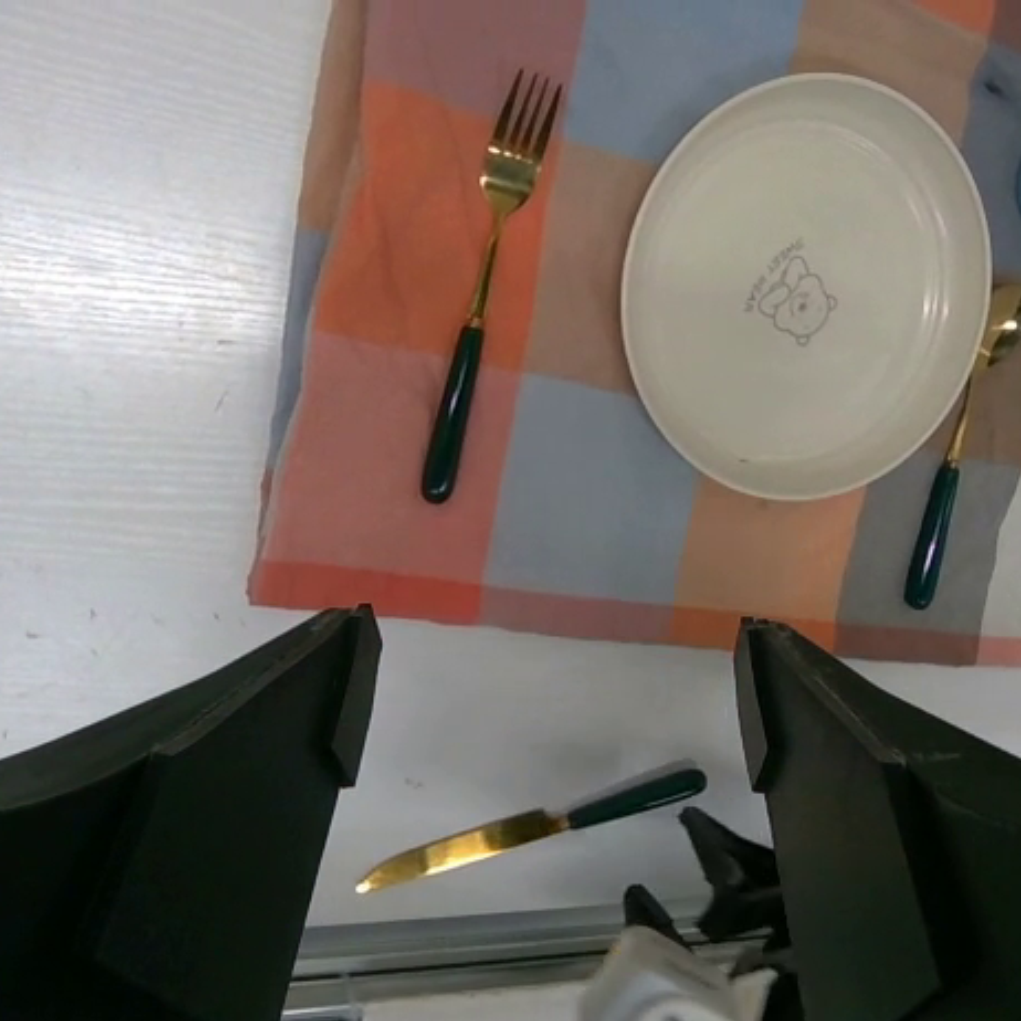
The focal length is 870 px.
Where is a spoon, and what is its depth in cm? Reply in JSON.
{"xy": [1011, 308], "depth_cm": 46.9}
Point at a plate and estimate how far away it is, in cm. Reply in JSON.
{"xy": [809, 270], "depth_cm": 43.2}
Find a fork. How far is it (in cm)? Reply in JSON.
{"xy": [513, 155], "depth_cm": 37.3}
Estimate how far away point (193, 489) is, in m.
0.382
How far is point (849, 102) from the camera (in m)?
0.401
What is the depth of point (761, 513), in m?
0.462
